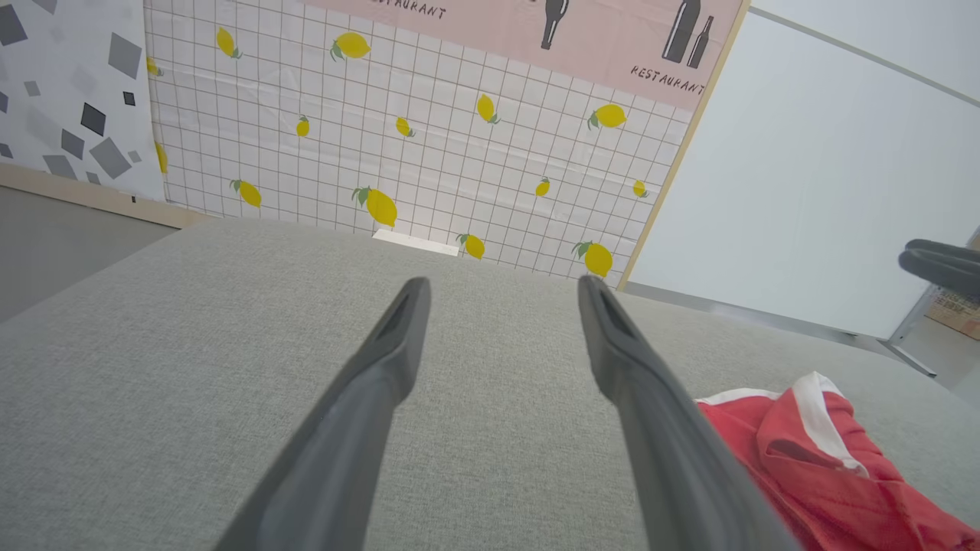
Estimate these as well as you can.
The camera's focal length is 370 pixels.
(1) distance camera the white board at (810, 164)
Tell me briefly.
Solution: The white board at (810, 164) sits 101.7 centimeters from the camera.
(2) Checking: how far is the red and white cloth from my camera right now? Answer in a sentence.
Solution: Along the camera's viewing axis, the red and white cloth is 22.0 centimeters out.
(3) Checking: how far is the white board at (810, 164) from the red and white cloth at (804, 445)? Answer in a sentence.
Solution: The distance of the white board at (810, 164) from the red and white cloth at (804, 445) is about 113.7 centimeters.
